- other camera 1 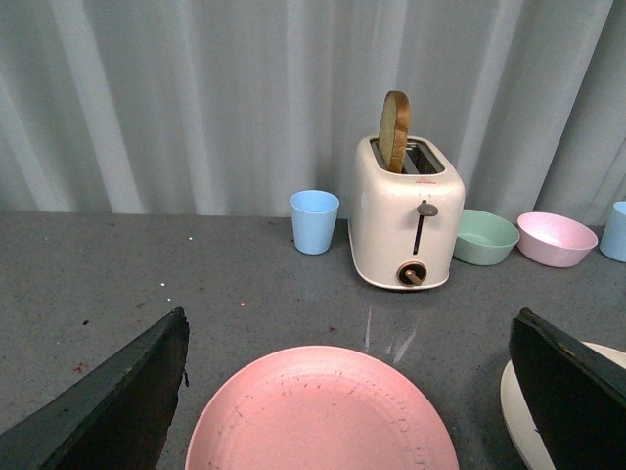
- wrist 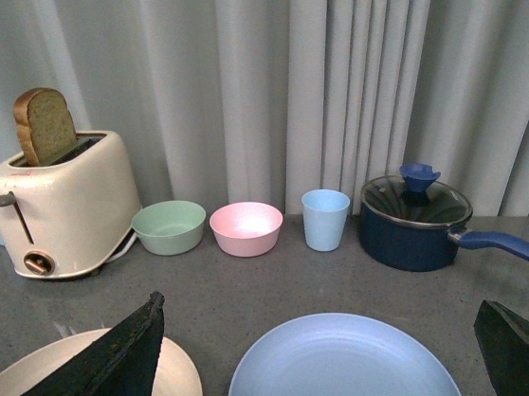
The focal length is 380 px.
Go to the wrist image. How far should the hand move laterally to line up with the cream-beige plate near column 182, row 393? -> left 10.9 cm
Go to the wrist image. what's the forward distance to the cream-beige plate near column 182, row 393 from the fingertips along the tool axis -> 15.9 cm
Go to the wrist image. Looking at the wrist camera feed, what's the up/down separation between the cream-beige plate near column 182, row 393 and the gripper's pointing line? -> down 25.5 cm
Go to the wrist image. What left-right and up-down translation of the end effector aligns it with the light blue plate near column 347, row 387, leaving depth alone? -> right 5.6 cm; down 27.3 cm
